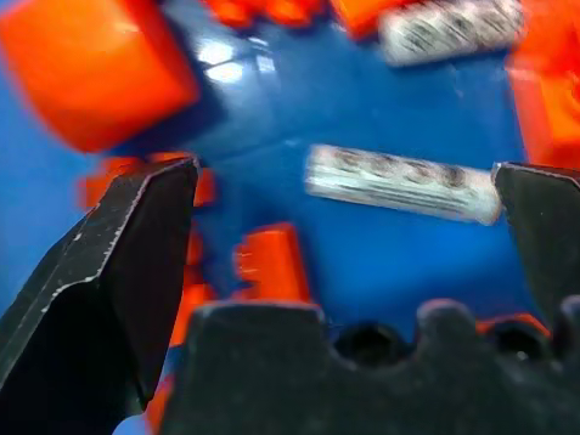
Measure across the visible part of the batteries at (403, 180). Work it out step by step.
Real size ≈ 1.3 cm
Endpoints: (399, 209), (407, 158)
Apparent size = √((407 - 399)² + (209 - 158)²) = 52 px
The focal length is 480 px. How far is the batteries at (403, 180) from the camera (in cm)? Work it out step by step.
Distance = focal length · real size / apparent size = 480 · 1.3 / 52 = 12.0 cm
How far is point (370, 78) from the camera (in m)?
0.129
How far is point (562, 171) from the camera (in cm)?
8.5
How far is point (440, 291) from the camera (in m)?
0.124
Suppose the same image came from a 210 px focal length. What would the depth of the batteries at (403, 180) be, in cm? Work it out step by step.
Distance = focal length · real size / apparent size = 210 · 1.3 / 52 = 5.2 cm
